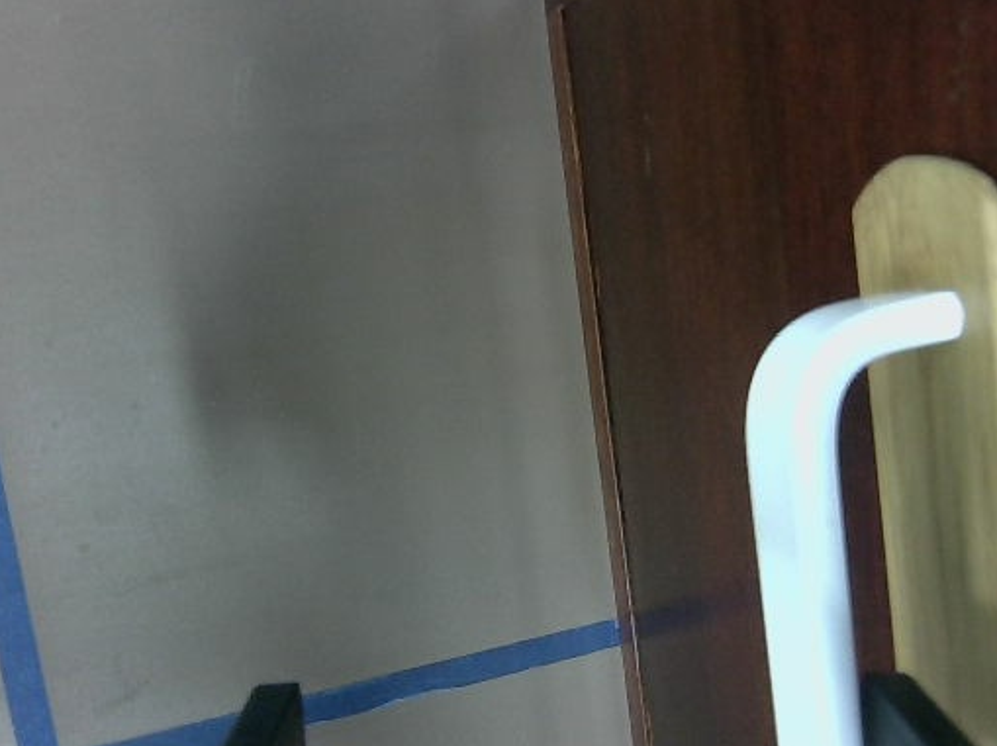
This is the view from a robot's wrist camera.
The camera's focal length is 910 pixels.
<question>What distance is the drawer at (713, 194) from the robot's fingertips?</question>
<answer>4 inches</answer>
